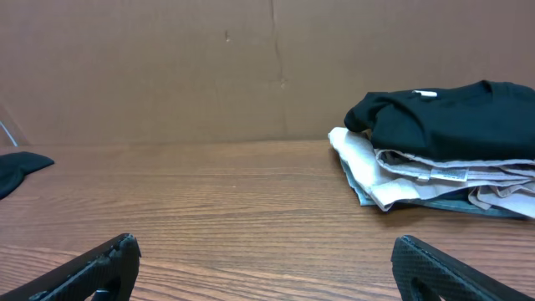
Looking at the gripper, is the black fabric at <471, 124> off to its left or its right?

right

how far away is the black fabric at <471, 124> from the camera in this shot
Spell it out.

thirty-one centimetres

